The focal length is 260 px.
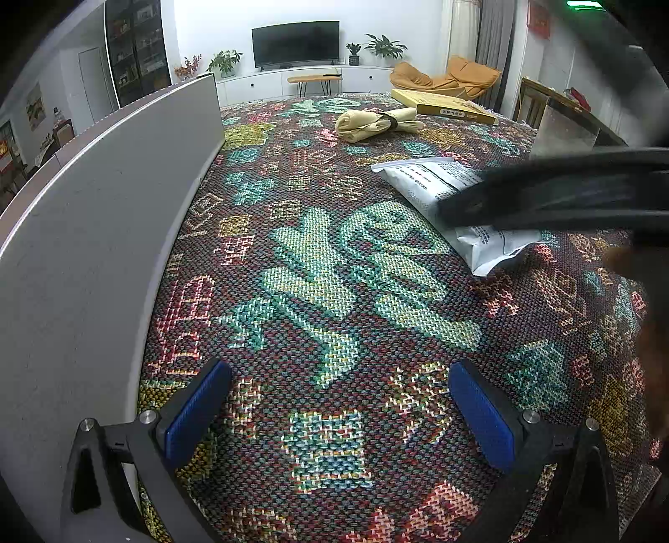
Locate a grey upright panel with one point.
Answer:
(104, 217)

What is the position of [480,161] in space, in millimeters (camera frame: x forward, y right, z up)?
(252, 174, 154)

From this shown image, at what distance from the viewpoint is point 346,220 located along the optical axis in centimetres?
17.7

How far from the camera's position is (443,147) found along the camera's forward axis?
26.7 centimetres

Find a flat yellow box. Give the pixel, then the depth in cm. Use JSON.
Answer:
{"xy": [443, 107], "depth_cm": 35.4}

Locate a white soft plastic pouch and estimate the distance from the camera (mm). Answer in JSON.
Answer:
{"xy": [422, 184], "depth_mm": 165}

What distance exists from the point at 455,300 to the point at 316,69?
9.375 feet

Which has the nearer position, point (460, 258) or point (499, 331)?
point (499, 331)

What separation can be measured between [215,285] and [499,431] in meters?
0.16

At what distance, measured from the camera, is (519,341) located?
0.394ft

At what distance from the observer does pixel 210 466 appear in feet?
0.27

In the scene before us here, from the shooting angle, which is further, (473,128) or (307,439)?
(473,128)

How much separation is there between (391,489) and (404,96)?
0.55m

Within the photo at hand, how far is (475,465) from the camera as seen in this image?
8.3 cm

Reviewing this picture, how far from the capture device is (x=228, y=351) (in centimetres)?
11.8

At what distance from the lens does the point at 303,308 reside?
0.439ft

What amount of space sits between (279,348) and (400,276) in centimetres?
7.9

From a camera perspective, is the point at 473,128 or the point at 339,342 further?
the point at 473,128

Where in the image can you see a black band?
(393, 123)

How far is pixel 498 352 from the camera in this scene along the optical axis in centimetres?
11.7

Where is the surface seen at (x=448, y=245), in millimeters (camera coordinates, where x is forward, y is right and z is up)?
(163, 76, 28)

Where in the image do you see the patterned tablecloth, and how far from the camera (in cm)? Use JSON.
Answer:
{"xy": [317, 293], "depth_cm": 13.9}
